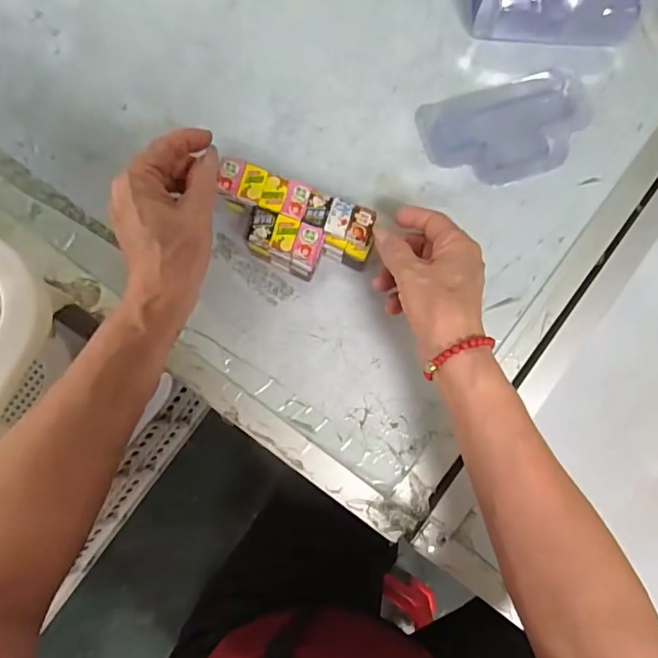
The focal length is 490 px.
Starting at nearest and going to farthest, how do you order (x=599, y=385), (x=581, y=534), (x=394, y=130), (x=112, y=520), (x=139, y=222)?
1. (x=581, y=534)
2. (x=139, y=222)
3. (x=599, y=385)
4. (x=394, y=130)
5. (x=112, y=520)

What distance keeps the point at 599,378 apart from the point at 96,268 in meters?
0.417

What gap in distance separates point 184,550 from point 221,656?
77.4cm

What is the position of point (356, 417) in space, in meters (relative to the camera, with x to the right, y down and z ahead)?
(0.023, 0.072, 0.382)

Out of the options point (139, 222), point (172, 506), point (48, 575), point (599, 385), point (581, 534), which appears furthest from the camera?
point (172, 506)

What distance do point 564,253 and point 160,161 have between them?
12.40 inches

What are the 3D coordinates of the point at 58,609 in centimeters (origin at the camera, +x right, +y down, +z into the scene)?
(-52.9, 55.9, 95.4)

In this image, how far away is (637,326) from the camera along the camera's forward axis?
40.5 cm

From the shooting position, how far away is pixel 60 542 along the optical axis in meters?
0.283

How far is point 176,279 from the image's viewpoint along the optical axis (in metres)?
0.333

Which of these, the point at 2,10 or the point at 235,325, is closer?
the point at 235,325

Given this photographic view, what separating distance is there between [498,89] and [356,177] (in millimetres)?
147

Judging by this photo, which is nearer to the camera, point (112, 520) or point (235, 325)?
point (235, 325)

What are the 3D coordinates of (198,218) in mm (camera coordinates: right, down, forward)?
(-83, -68, 347)

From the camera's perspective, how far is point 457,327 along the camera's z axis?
0.961 feet

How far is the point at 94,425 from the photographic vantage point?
301 mm

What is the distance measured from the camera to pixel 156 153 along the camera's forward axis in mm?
356

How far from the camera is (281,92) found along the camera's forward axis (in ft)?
1.462

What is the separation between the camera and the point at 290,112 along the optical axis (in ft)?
1.450

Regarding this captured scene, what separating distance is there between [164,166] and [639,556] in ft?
1.533

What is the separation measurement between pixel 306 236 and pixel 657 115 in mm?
338

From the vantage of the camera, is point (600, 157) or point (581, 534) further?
point (600, 157)

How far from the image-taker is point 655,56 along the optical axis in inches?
17.86
